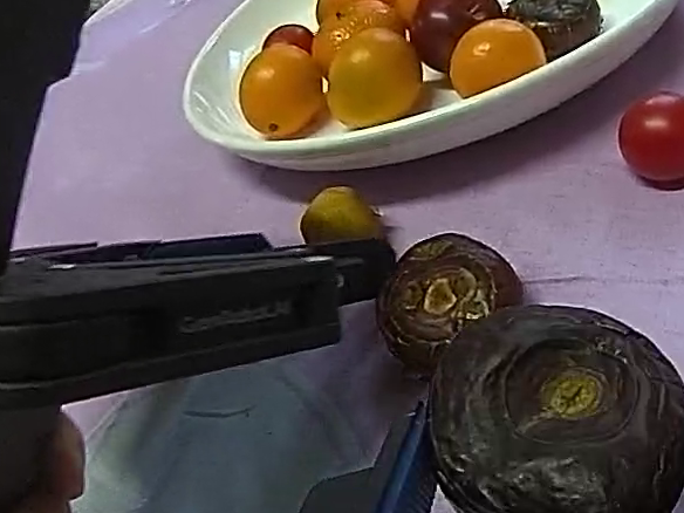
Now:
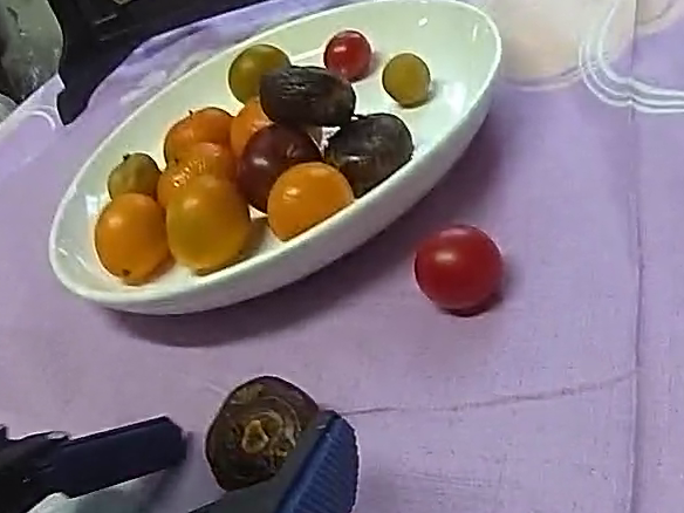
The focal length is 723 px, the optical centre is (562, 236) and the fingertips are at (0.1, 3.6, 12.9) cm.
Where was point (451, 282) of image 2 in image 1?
[659, 150]
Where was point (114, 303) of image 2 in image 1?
[262, 155]
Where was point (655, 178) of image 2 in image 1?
out of view
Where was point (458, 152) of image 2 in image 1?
[655, 27]
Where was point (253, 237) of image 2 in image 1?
[425, 95]
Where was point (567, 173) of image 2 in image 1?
out of view
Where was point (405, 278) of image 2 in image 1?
[602, 145]
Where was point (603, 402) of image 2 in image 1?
out of view
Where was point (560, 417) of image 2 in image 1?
out of view
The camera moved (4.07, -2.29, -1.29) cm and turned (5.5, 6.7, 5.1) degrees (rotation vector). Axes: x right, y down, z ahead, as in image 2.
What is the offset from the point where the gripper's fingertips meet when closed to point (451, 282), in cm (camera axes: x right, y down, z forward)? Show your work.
Match in image 1: (659, 150)
Lens distortion: small
Corrected for the turn = (659, 150) rotated by (-5.5, -6.7, -5.1) degrees = (569, 216)
Disparity in x = 569 − 451 = 118 px
Pixels from centre = 569 − 562 = 7 px
Depth = (focal length × move right − pixels from centre × move ahead) ÷ disparity = (723 × 4.07 − 7 × (-1.29)) ÷ 118 = (2942.61 − (-9.03)) ÷ 118 = 2951.64 ÷ 118 = 25.0 cm
Right of the camera = (x − centre x) × depth ÷ focal length = (451 − 562) × 25.0 ÷ 723 = -3.8 cm
Down from the camera = (y − centre y) × depth ÷ focal length = (282 − 236) × 25.0 ÷ 723 = 1.6 cm
Offset = (right, down, depth) − fingertips = (-3.8, 1.6, 25.0) − (0.1, 3.6, 12.9) = (-3.9, -2.0, 12.1) cm
Between the fingers? no
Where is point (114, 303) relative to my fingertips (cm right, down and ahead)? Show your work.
Match in image 1: (262, 155)
Lens distortion: too large to triangulate
Estimated depth ≈ 24.6 cm
Right of the camera ≈ -17.8 cm
Down from the camera ≈ 2.7 cm
Offset = (right, down, depth) − fingertips = (-17.8, 2.7, 24.6) − (0.1, 3.6, 12.9) = (-17.9, -0.9, 11.7) cm
Between the fingers? no
